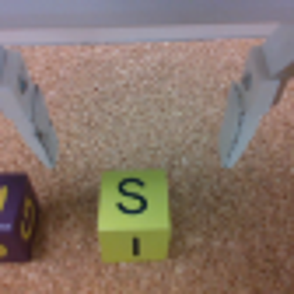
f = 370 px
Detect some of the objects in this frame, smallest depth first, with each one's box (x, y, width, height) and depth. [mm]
- yellow-green letter cube: [98, 172, 74, 90], 174 mm
- purple letter cube: [0, 175, 38, 87], 179 mm

